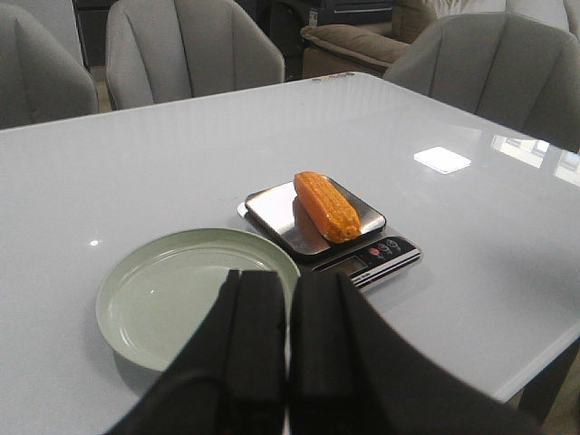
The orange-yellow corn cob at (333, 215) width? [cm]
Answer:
Approx. 4.5 cm.
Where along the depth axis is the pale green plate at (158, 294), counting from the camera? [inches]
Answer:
Approx. 17.9 in.
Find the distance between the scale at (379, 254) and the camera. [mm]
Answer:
Approx. 508 mm.
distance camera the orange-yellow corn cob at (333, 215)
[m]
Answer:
Approx. 0.480 m.
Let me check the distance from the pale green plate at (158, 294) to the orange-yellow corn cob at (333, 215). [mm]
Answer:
Approx. 199 mm.
